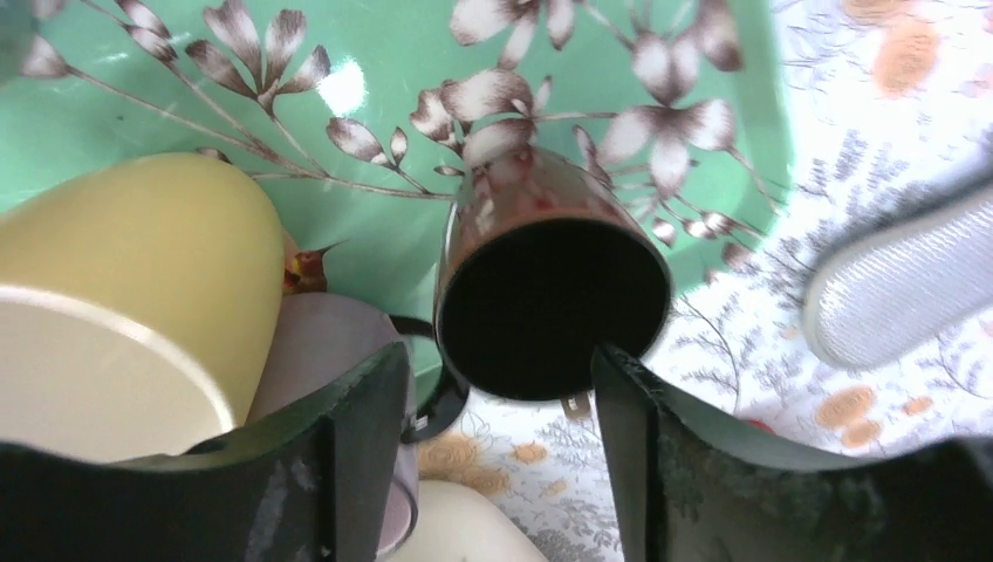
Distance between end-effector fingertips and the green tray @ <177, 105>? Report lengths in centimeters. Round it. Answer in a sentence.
The Euclidean distance from the gripper fingertips to the green tray @ <177, 105> is 14cm.
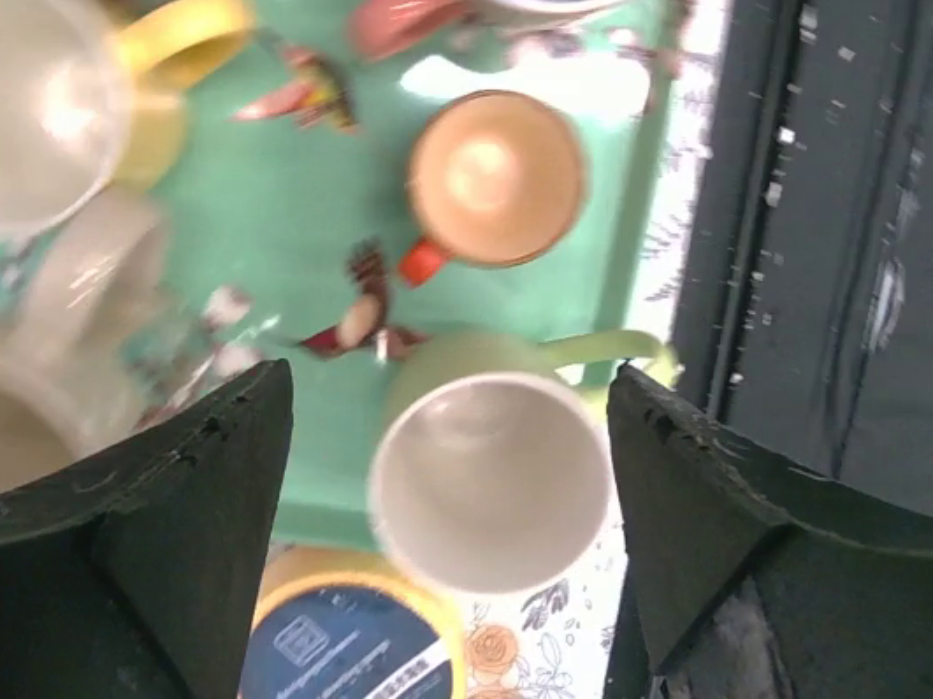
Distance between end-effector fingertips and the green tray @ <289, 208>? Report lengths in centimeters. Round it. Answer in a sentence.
The Euclidean distance from the gripper fingertips to the green tray @ <289, 208> is 20cm.
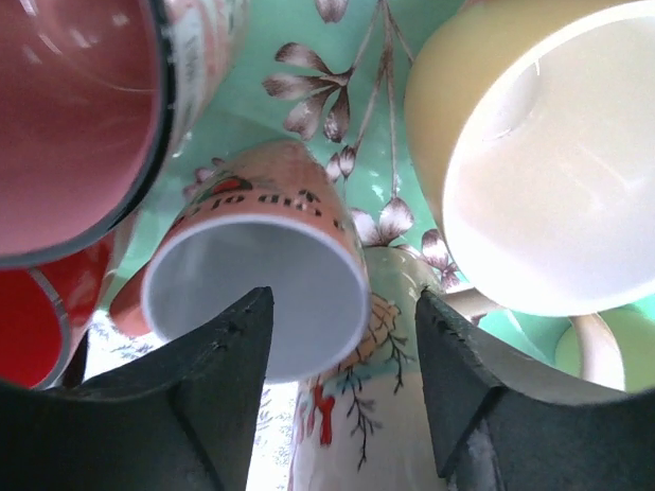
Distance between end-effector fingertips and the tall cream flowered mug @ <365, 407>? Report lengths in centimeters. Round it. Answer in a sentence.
The Euclidean distance from the gripper fingertips to the tall cream flowered mug @ <365, 407> is 3cm.
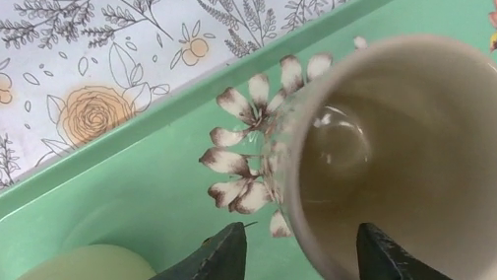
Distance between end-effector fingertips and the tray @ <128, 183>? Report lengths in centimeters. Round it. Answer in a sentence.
The Euclidean distance from the gripper fingertips to the tray @ <128, 183> is 14cm.
